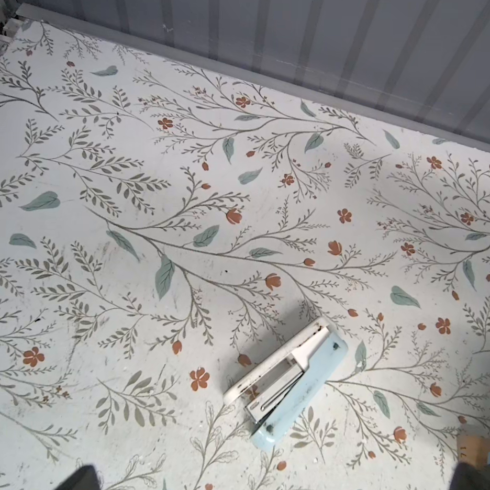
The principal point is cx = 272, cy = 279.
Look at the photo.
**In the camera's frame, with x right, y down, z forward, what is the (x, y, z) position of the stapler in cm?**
(0.9, 7.0, 27.3)

